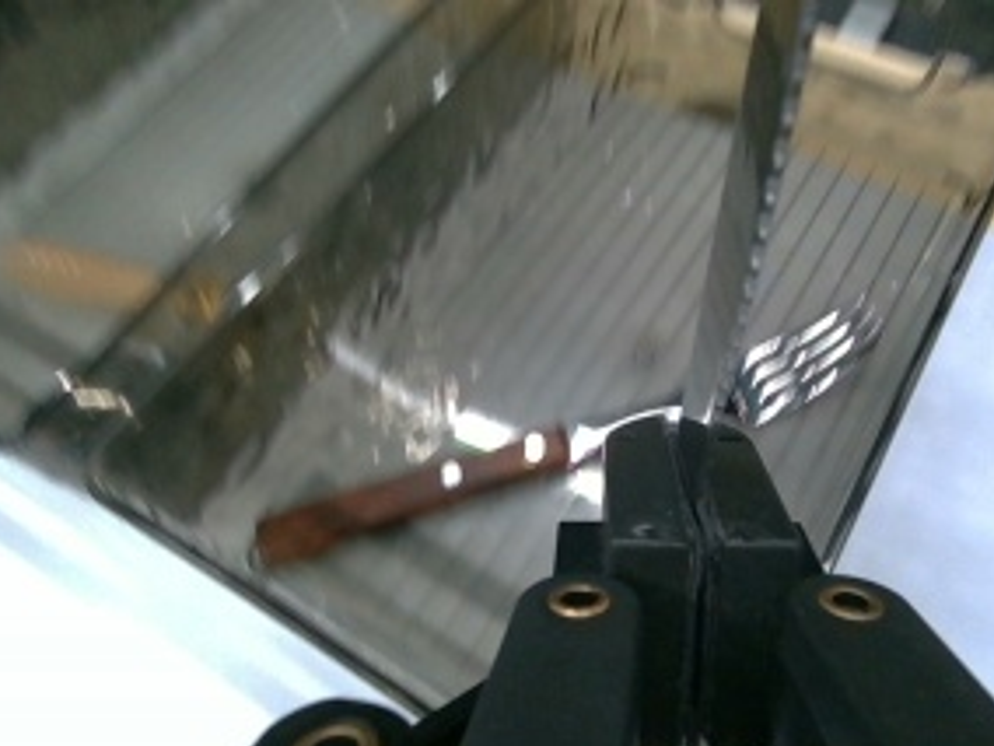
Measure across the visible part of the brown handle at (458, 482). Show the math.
Actual size ≈ 10.0 cm
Edge pixels: (256, 548), (569, 447)
Apparent size = √((569 − 256)² + (548 − 447)²) = 329 px
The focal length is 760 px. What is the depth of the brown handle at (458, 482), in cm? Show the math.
Distance from the camera = focal length × actual size / apparent size = 760 × 10.0 / 329 = 23.1 cm
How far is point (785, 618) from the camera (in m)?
0.07
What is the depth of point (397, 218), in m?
0.29
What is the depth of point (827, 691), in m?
0.06
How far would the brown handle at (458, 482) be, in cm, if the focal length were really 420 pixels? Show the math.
Distance from the camera = focal length × actual size / apparent size = 420 × 10.0 / 329 = 12.8 cm
